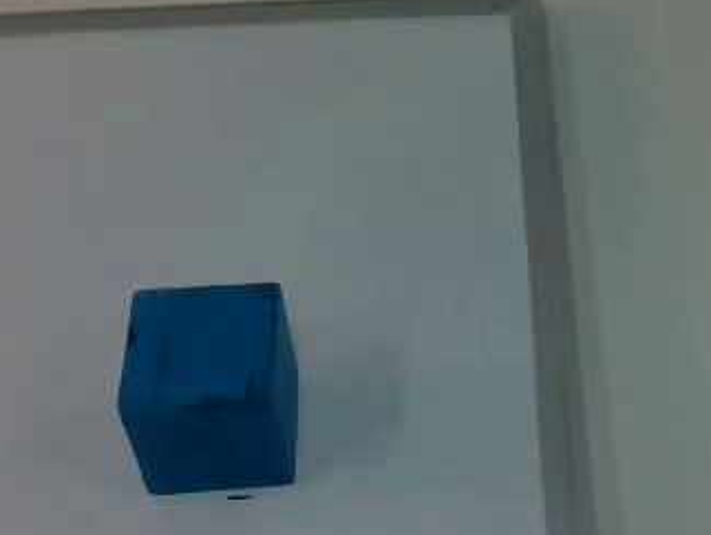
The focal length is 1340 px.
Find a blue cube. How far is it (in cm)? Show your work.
Pixel: (208, 390)
Endpoints: (202, 288), (212, 491)
Apparent span = √((212 − 202)² + (491 − 288)²) = 203 px
True span ≈ 6.7 cm
Distance from the camera = focal length × true span / apparent span = 1340 × 6.7 / 203 = 44.2 cm
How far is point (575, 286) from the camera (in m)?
0.517
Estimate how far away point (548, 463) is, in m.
0.460
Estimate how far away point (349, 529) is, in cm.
44.4
